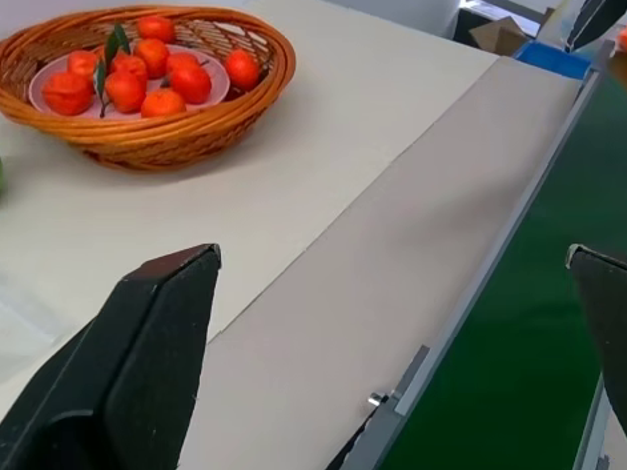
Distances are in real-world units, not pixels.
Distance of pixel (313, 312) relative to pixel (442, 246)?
Around 12.2 cm, point to point.
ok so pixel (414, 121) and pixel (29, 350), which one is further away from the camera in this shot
It would be pixel (414, 121).
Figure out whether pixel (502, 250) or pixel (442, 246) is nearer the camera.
It's pixel (502, 250).
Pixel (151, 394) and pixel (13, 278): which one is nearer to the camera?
Should be pixel (151, 394).
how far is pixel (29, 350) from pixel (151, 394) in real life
I get 30.9 cm.
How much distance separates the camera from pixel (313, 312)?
It's 36.4 cm away.
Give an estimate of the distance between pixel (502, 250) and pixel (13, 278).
I'd say 32.8 cm.
